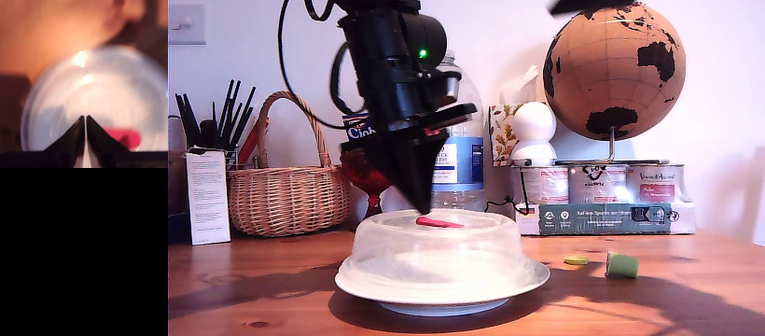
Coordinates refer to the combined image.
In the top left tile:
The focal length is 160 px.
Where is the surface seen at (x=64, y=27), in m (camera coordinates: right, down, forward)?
(-0.024, -0.069, 0.195)

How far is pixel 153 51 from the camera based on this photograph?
8.55 inches

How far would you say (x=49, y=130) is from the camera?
19.9 cm

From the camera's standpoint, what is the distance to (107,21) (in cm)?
20.2

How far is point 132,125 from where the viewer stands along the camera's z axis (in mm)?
215

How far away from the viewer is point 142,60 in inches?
8.40

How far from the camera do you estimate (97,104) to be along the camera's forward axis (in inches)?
8.06

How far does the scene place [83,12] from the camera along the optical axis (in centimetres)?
19.7

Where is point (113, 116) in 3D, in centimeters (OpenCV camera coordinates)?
(3.9, 4.3, 20.9)

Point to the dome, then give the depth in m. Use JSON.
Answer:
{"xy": [105, 101], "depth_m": 0.206}

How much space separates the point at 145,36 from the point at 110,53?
0.052 meters

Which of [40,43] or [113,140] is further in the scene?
[40,43]

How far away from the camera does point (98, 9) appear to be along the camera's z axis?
199 mm

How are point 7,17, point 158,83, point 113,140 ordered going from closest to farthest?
1. point 113,140
2. point 7,17
3. point 158,83

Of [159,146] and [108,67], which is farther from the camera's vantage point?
[159,146]

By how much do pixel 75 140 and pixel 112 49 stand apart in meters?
0.145

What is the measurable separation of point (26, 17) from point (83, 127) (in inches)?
5.83

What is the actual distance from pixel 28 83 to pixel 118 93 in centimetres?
11.6
